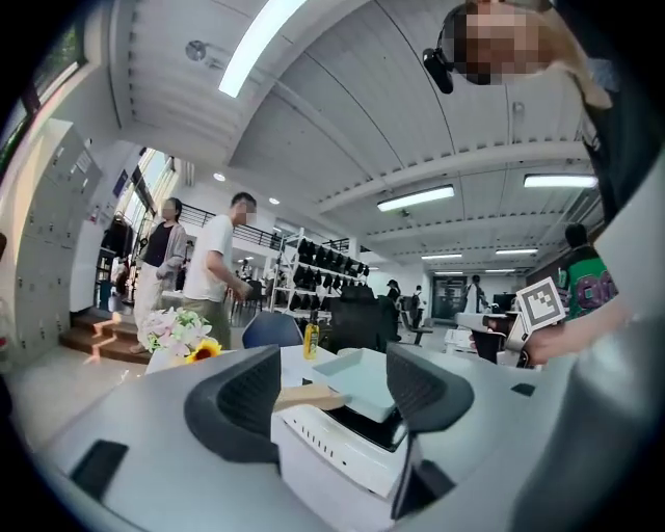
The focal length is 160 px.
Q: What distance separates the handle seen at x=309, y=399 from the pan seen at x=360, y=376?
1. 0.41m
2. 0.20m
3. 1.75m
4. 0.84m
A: 2
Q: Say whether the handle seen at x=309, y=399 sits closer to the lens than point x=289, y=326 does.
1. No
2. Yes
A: 2
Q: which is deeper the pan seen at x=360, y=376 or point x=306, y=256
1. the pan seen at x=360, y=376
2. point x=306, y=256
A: 2
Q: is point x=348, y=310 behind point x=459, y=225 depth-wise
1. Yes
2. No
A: 2
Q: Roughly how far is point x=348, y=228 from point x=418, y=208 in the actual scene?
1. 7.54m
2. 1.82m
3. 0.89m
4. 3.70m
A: 2
